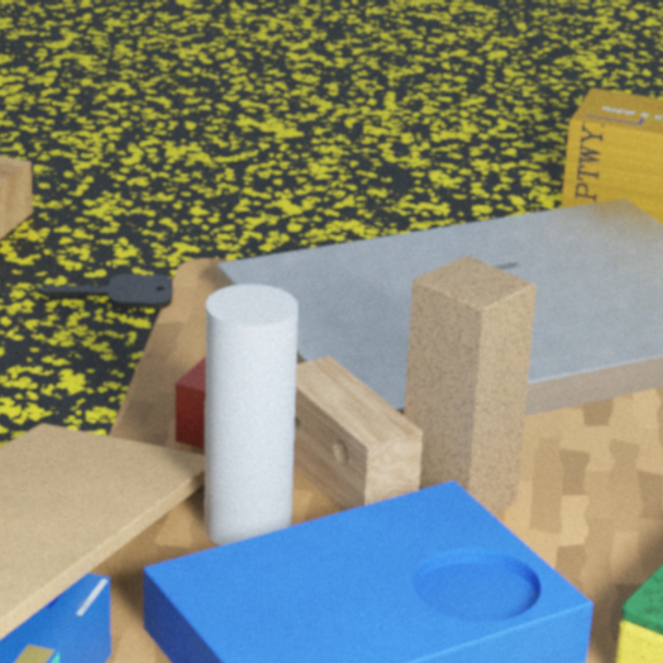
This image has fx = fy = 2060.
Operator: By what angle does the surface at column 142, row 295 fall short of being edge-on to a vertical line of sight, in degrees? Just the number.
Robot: 89
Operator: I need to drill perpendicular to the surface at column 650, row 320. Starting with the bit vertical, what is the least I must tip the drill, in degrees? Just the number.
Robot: 0
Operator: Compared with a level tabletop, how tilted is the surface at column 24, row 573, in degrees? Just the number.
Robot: 15
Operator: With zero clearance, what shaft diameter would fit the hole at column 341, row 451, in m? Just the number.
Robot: 0.010
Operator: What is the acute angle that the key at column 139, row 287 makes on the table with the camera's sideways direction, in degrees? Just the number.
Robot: 2
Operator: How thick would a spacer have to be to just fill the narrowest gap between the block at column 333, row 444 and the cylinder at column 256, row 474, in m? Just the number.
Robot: 0.019
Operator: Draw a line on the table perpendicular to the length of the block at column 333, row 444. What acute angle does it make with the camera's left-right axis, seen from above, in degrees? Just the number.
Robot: 32
